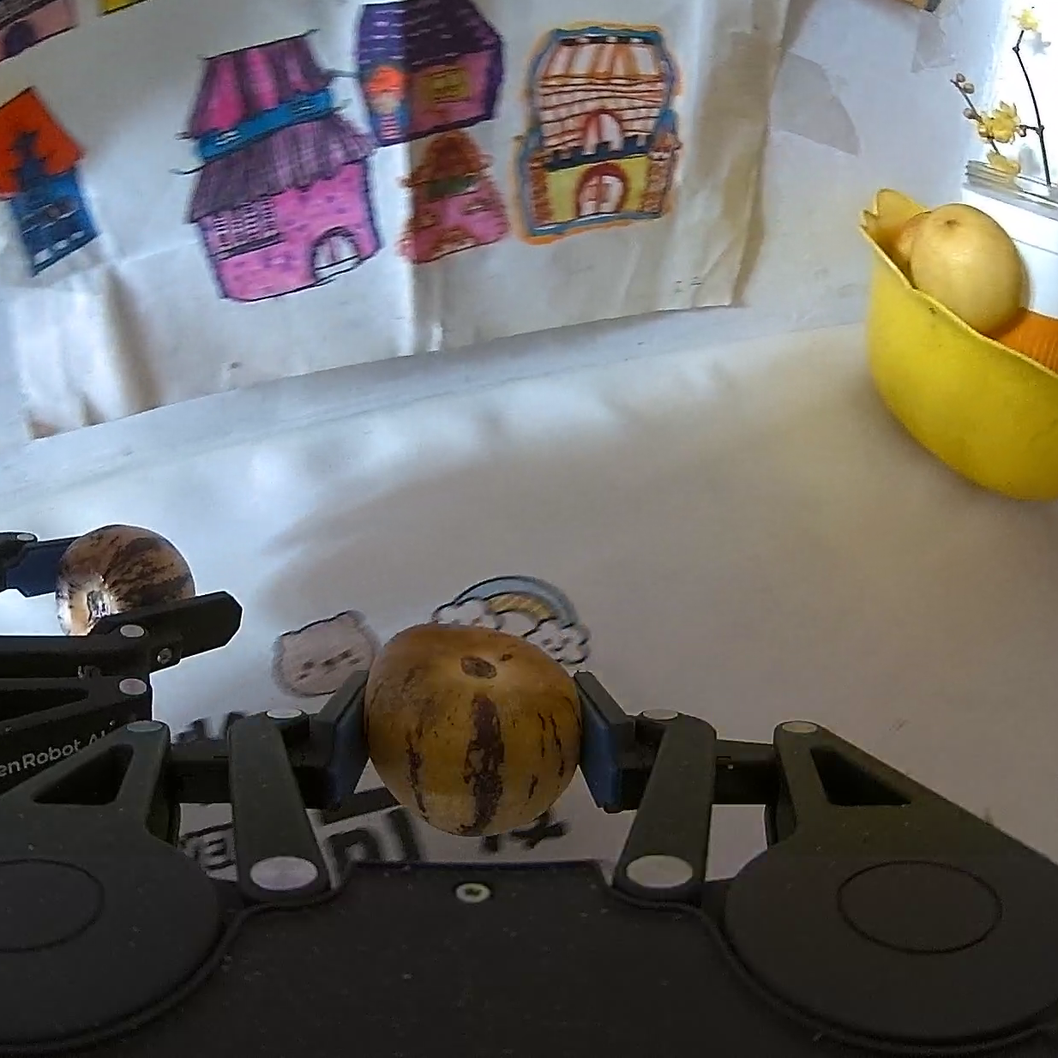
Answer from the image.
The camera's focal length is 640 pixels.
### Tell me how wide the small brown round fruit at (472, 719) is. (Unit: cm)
Best guess: 4.0 cm.

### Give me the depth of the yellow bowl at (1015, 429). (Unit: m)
Around 0.214 m.

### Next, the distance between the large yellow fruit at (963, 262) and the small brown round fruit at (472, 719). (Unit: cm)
It's about 25.8 cm.

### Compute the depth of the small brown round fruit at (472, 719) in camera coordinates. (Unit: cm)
It's 10.9 cm away.

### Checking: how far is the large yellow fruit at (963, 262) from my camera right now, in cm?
I'd say 18.7 cm.

